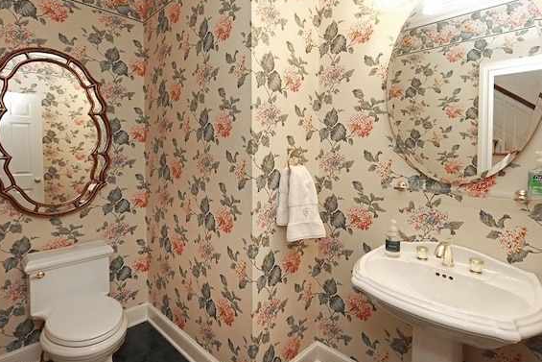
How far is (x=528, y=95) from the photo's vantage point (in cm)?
102

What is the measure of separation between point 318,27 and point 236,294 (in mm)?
1563

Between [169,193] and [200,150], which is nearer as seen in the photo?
[200,150]

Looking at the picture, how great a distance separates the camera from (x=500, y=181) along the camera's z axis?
43.3 inches

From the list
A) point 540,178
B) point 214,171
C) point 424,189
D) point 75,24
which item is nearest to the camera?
point 540,178

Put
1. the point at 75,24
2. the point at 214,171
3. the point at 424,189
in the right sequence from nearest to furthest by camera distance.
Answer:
the point at 424,189, the point at 214,171, the point at 75,24

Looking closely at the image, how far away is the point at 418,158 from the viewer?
1299 mm

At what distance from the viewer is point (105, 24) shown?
2.04 metres

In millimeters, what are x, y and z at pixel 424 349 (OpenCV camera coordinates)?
(605, 664, 1089)

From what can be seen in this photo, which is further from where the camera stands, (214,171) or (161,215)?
(161,215)

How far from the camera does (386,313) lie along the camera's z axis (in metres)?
1.44

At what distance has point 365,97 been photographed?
148 cm

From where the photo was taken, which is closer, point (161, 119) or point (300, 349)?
point (300, 349)

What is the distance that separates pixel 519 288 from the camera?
39.4 inches

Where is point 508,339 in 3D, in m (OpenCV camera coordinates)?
(0.65, 0.43, 0.74)

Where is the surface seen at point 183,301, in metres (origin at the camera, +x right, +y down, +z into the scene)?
(-0.57, 0.78, 1.87)

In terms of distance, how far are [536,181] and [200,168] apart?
154cm

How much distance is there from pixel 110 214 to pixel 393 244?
6.31ft

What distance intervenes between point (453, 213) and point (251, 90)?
1.07 meters

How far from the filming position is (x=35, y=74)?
1774 millimetres

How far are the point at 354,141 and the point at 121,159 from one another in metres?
1.68

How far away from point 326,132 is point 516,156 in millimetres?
879

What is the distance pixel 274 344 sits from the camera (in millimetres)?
1515
